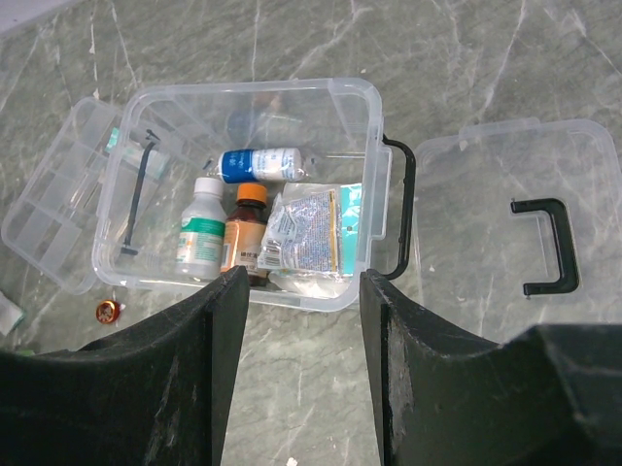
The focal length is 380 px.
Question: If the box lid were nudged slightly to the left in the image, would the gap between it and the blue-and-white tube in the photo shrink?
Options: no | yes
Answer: yes

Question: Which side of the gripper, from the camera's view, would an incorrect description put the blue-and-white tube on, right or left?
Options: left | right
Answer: right

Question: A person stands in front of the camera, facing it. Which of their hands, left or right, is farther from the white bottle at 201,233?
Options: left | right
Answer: left

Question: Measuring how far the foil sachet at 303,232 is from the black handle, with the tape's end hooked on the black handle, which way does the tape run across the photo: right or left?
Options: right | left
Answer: left

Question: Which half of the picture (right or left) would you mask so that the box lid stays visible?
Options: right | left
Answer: left

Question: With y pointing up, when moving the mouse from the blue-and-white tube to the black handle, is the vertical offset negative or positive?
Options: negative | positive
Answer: negative

